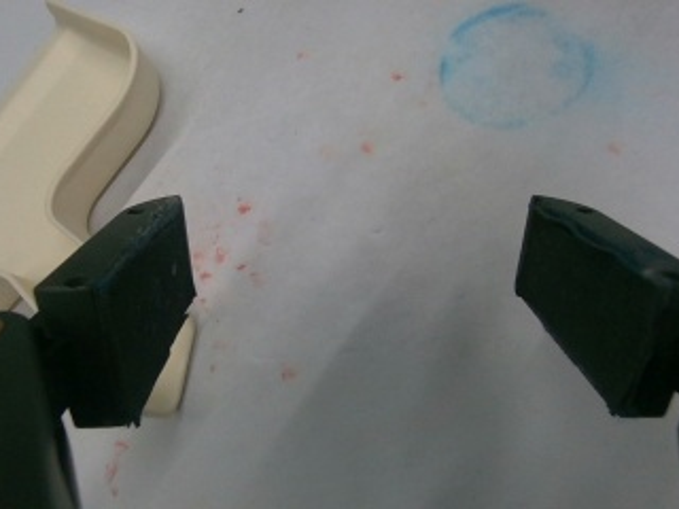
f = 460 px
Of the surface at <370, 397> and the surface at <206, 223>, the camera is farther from the surface at <206, 223>.
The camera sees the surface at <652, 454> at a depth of 10.2 centimeters.
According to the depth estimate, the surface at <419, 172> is 14.3 centimeters from the camera.
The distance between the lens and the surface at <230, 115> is 17.5 centimeters.
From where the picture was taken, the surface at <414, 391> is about 12.1 centimeters away.
